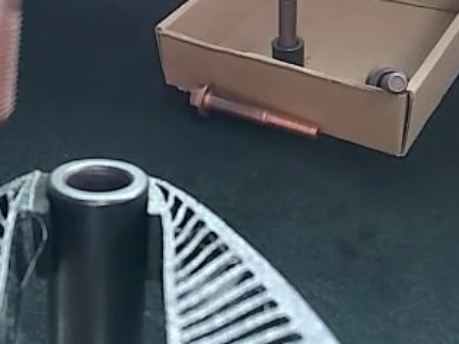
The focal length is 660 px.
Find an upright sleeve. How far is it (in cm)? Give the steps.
Location: (98, 284)
Opposite edges: (48, 266), (145, 265)
Apparent span = √((145 - 48)² + (266 - 265)²) = 97 px
Real span ≈ 1.9 cm
Depth = focal length × real span / apparent span = 660 × 1.9 / 97 = 12.9 cm
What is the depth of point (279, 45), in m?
0.404
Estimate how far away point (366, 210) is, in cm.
31.9
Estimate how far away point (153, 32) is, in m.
0.505
